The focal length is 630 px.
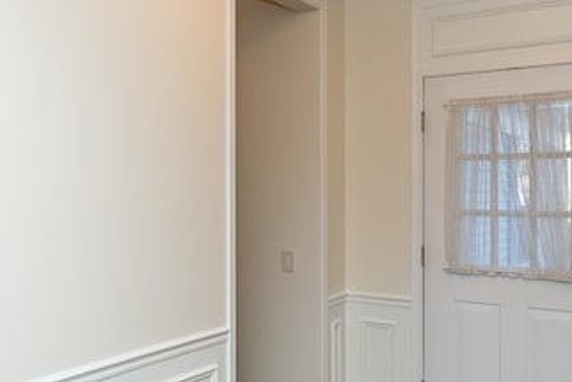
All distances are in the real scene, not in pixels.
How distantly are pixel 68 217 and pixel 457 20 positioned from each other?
2304 mm

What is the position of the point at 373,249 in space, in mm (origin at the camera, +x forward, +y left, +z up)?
(3684, -529, -349)

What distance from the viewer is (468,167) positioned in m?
3.31

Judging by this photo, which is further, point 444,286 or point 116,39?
point 444,286

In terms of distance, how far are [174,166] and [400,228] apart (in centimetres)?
152

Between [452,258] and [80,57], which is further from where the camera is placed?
[452,258]

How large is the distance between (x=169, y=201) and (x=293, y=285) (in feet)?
4.22

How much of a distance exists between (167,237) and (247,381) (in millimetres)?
1644

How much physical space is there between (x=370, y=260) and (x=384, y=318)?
13.9 inches

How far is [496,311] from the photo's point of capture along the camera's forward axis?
10.7 feet

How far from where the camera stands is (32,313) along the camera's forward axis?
209 cm

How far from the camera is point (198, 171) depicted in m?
2.71

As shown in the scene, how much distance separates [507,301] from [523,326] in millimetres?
149

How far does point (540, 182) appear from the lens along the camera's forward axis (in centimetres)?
308

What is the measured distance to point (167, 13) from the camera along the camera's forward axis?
101 inches

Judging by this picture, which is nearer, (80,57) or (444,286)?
(80,57)

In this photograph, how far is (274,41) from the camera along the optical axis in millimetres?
3687

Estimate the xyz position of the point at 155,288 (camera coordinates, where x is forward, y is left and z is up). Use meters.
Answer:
(2.53, 0.51, -0.39)

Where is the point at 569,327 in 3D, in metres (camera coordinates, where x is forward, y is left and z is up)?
(3.03, -1.43, -0.69)

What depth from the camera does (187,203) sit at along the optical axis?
2664 millimetres

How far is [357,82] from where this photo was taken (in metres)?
3.73
